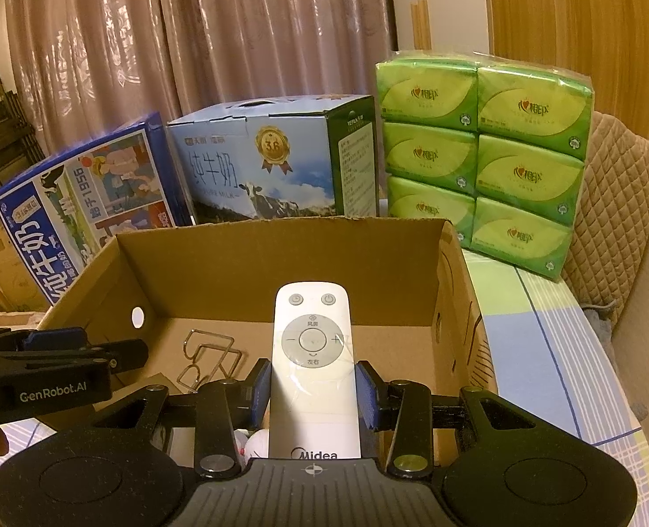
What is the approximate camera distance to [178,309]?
14.39 inches

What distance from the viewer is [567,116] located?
248 mm

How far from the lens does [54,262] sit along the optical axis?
0.376 metres

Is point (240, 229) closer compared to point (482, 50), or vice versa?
point (240, 229)

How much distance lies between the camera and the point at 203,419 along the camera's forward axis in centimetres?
7.0

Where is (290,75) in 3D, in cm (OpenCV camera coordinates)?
(-12.4, -73.9, 113.7)

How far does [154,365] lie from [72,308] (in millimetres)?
120

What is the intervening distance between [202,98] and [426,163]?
43.60 inches

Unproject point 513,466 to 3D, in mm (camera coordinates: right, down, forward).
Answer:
(38, 39, 48)

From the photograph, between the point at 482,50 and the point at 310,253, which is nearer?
the point at 310,253

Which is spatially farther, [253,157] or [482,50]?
[482,50]

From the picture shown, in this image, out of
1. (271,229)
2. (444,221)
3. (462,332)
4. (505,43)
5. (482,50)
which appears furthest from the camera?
(482,50)

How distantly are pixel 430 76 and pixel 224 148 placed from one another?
26.5 cm

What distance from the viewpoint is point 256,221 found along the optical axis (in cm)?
27.7

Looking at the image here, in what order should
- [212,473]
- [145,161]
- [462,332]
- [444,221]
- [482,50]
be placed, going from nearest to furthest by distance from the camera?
[212,473] → [462,332] → [444,221] → [145,161] → [482,50]

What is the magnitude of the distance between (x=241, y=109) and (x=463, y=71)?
0.273 metres

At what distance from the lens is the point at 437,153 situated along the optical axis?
0.379m

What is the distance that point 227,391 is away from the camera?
93 millimetres

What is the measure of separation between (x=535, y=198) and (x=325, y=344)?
1.057 feet

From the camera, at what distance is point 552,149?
27.9cm

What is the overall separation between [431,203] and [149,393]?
16.33 inches

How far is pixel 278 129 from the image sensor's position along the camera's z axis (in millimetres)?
332

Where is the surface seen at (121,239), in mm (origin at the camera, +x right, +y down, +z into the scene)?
(-216, -30, 305)
